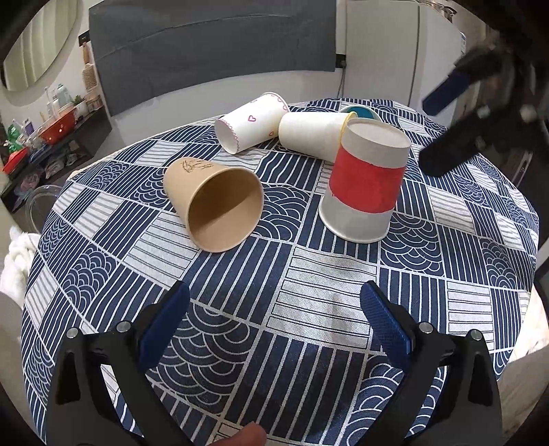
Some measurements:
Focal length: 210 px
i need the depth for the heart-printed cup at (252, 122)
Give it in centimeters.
24.5
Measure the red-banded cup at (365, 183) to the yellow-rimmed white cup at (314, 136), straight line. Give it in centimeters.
11.4
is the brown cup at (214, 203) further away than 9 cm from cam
Yes
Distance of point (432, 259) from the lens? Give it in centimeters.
15.9
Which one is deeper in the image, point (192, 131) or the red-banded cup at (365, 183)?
point (192, 131)
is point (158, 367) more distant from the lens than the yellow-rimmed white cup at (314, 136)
No
